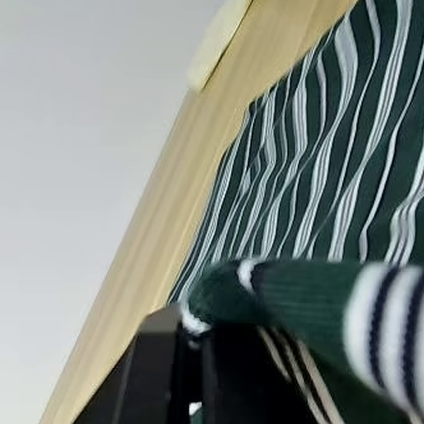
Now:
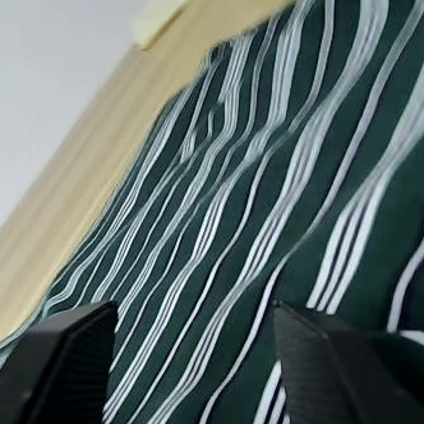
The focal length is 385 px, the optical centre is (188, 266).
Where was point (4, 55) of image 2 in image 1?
[116, 136]
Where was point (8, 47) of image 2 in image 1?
[118, 130]
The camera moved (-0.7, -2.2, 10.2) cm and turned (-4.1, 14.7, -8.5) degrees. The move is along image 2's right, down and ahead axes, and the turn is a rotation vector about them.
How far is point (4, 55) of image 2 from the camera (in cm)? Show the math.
Match in image 1: (116, 136)
Lens distortion: small
Without the rotation = (116, 136) rotated by (4.1, -14.7, 8.5) degrees = (28, 74)
Disparity in x = 28 - 4 = 24 px
Pixels from centre = 28 - 188 = -160 px
Depth = (focal length * move right - pixels from centre * move ahead) / disparity = (385 * (-0.7) - (-160) * 10.2) / 24 = (-269.5 - (-1632)) / 24 = 1362.5 / 24 = 56.8 cm
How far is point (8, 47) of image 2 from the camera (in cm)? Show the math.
Match in image 1: (118, 130)
Lens distortion: small
Without the rotation = (118, 130) rotated by (4.1, -14.7, 8.5) degrees = (31, 68)
Disparity in x = 31 - 8 = 23 px
Pixels from centre = 31 - 188 = -157 px
Depth = (focal length * move right - pixels from centre * move ahead) / disparity = (385 * (-0.7) - (-157) * 10.2) / 23 = (-269.5 - (-1601.4)) / 23 = 1331.9 / 23 = 57.9 cm
